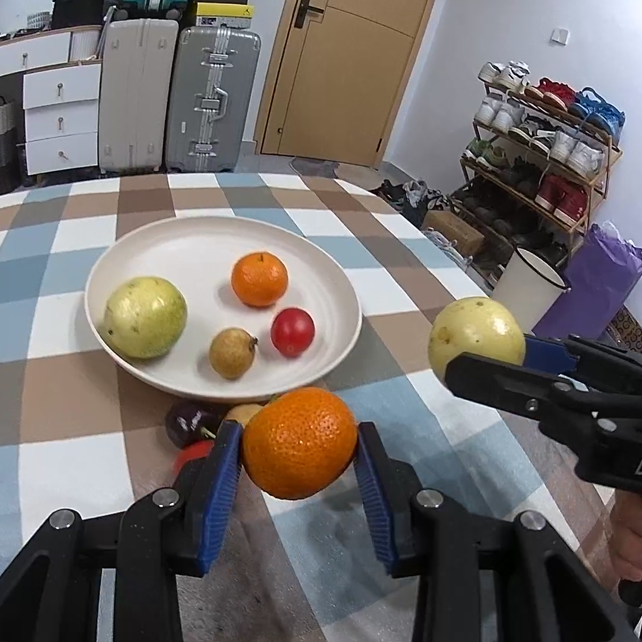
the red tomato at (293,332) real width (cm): 3
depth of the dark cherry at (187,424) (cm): 18
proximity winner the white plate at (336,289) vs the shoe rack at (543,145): white plate
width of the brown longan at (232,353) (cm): 3
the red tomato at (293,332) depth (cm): 23
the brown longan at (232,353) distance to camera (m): 0.21
